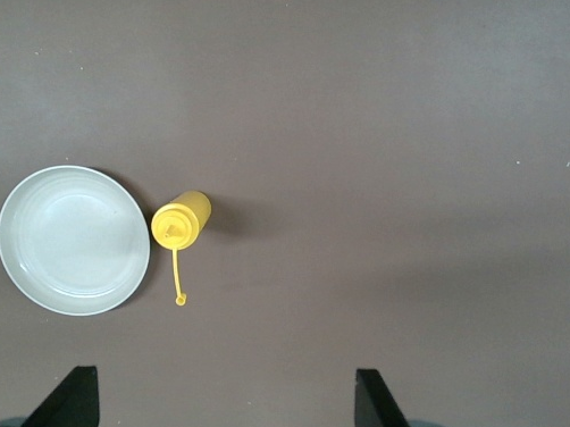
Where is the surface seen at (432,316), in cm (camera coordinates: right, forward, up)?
(20.0, 60.9, -14.1)

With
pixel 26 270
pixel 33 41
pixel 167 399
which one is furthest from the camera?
pixel 167 399

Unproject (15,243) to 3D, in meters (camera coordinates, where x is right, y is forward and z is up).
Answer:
(-0.355, 0.555, -0.040)

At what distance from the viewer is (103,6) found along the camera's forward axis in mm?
526

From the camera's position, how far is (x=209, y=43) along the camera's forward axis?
54.0cm

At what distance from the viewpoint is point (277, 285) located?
1.944 feet

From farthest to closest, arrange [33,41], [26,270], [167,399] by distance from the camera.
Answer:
[167,399]
[26,270]
[33,41]

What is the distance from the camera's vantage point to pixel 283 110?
21.93 inches

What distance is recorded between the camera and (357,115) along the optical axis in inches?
22.11

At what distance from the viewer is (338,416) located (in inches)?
24.77

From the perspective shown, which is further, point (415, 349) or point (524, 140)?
point (415, 349)

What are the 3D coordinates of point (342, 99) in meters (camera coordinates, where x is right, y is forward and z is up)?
(0.071, 0.558, 0.143)

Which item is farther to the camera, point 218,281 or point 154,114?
point 218,281

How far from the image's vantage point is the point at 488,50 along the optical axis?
0.557 m

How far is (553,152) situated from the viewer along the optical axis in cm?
58.1

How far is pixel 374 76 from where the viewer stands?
55.5 centimetres

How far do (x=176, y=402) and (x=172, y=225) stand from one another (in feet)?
1.088

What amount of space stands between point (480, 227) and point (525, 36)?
242mm

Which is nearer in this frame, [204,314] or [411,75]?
[411,75]

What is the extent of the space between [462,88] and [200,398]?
545mm

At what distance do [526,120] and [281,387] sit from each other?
0.481 meters

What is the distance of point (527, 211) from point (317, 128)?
0.976 feet

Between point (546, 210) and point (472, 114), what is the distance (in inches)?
6.42
